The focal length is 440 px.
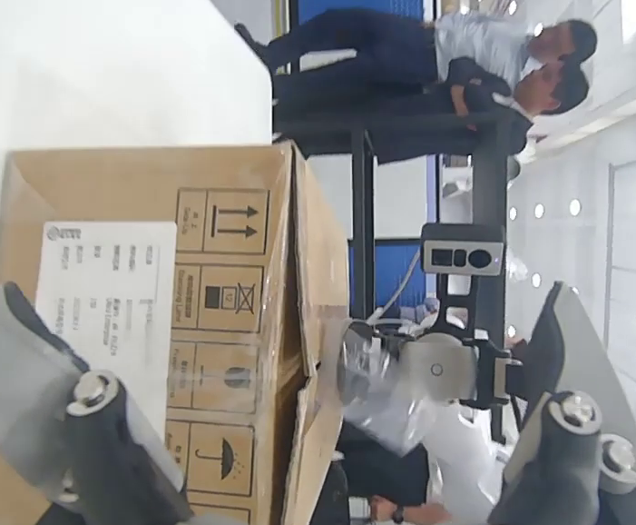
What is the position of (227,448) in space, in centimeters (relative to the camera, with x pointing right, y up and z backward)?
(-4.3, -8.9, -20.7)

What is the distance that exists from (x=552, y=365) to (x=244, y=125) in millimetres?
587

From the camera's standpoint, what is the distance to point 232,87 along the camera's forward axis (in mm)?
574

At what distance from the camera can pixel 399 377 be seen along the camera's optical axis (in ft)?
1.02

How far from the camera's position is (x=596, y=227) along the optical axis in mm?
6054

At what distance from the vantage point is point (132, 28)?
1.178 feet

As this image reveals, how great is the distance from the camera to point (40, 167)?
9.47 inches

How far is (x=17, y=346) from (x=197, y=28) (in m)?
0.48

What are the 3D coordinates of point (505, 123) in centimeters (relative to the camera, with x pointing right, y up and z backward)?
(42.9, 31.6, -97.0)

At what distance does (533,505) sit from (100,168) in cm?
24.3

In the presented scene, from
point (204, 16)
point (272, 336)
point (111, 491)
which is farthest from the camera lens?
point (204, 16)

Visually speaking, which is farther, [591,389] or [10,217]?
[10,217]

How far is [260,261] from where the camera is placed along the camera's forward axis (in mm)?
215

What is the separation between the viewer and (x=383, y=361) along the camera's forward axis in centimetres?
30.4

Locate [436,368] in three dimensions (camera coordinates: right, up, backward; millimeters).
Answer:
(86, -76, -309)

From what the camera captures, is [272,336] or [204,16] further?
[204,16]

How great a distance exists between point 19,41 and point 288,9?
3255mm

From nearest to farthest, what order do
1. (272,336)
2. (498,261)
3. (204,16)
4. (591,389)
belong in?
(591,389)
(272,336)
(498,261)
(204,16)

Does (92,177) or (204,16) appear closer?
(92,177)

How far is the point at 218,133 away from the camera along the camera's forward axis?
53.2 centimetres

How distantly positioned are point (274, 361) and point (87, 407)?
134 millimetres

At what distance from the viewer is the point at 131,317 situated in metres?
0.22

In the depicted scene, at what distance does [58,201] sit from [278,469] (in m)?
0.18
